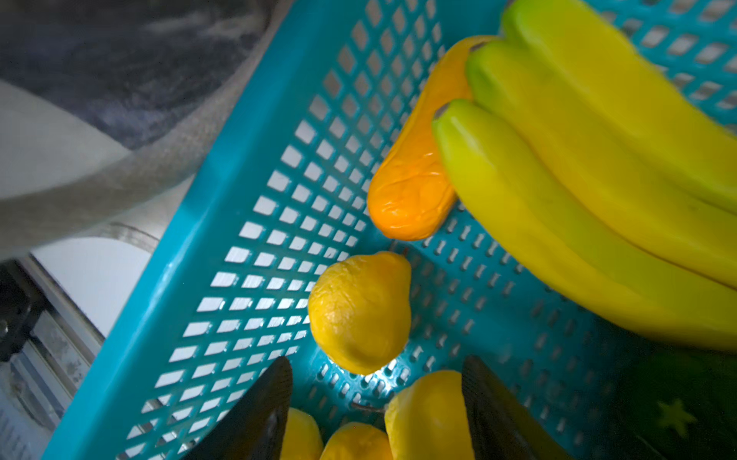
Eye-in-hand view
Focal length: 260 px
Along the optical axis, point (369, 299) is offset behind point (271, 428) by 6.0 cm.
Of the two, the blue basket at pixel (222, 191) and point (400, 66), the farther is point (400, 66).
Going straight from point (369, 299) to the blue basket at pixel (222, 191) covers 7.7 cm.
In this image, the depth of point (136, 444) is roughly 10.4 cm.
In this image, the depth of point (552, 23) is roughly 10.4 cm.
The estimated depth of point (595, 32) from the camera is 10.5 cm.
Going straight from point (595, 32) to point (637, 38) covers 3.1 cm.
